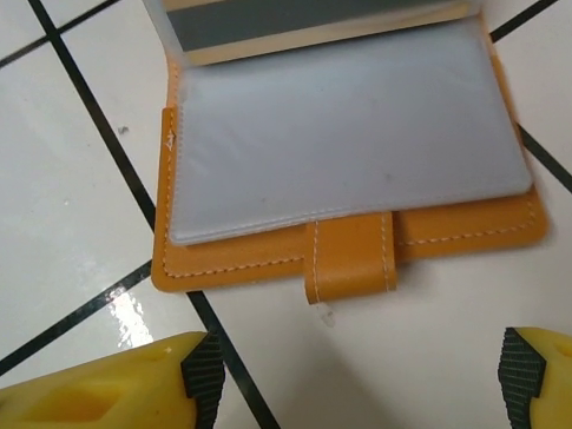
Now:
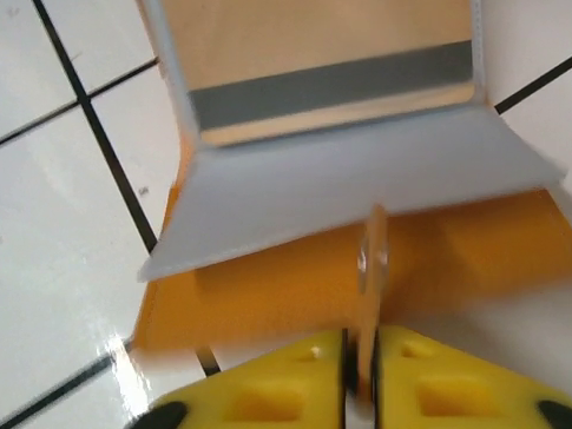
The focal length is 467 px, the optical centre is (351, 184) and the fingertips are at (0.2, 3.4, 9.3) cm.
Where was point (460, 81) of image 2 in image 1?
out of view
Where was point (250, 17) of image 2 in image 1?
out of view
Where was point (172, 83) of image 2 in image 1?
[150, 4]
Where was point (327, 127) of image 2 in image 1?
[315, 46]
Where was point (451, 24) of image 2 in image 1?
out of view
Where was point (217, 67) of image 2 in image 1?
out of view
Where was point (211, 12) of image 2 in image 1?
out of view
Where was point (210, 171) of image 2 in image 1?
[201, 91]
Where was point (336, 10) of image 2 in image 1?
out of view
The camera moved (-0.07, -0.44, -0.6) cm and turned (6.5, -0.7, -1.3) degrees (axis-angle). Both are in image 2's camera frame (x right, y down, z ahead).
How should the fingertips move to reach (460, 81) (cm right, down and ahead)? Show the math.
In image 1: out of view, so can't triangulate
Depth by eye: about 14.4 cm
Right of the camera = (x - centre x) * depth / focal length = (460 - 351) * 14.4 / 467 = 3.4 cm
Down from the camera = (y - centre y) * depth / focal length = (81 - 184) * 14.4 / 467 = -3.2 cm
From the fingertips = (right, down, depth) - fingertips = (3.4, -3.2, 14.4) - (0.2, 3.4, 9.3) = (3.2, -6.6, 5.1) cm
If I closed now, would that point be between the fingertips? no
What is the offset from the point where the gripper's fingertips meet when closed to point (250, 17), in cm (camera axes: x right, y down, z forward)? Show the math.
In image 1: out of view, so can't triangulate
Depth by eye: about 12.9 cm
Right of the camera = (x - centre x) * depth / focal length = (250 - 351) * 12.9 / 467 = -2.8 cm
Down from the camera = (y - centre y) * depth / focal length = (17 - 184) * 12.9 / 467 = -4.6 cm
From the fingertips = (right, down, depth) - fingertips = (-2.8, -4.6, 12.9) - (0.2, 3.4, 9.3) = (-3.0, -8.0, 3.6) cm
If I closed now, would that point be between the fingertips? no
